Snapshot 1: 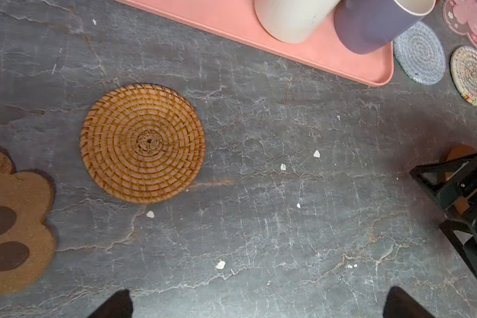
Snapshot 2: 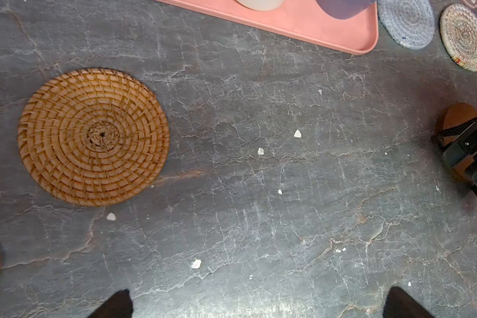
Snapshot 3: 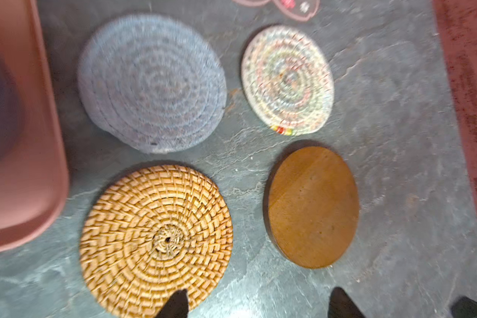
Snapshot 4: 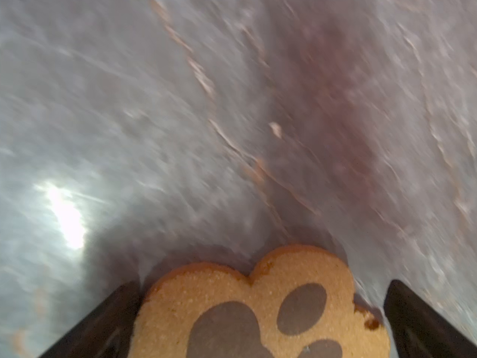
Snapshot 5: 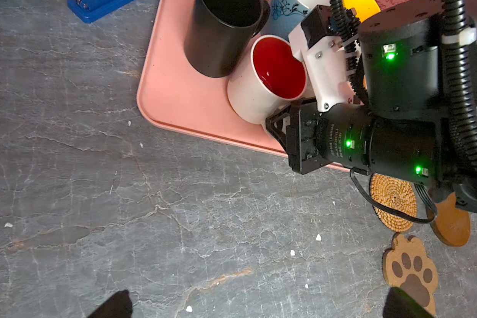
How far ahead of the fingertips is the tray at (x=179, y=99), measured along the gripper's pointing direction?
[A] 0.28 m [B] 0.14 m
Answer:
A
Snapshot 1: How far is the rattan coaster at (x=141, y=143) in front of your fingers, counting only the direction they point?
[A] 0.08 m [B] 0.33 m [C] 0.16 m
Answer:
C
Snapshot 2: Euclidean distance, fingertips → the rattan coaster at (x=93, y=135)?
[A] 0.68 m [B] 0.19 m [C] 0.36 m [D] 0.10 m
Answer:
B
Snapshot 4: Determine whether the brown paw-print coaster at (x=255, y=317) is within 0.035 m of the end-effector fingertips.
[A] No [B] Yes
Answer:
B
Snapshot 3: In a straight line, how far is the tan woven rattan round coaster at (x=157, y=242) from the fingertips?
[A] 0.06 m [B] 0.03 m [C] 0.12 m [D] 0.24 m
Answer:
C
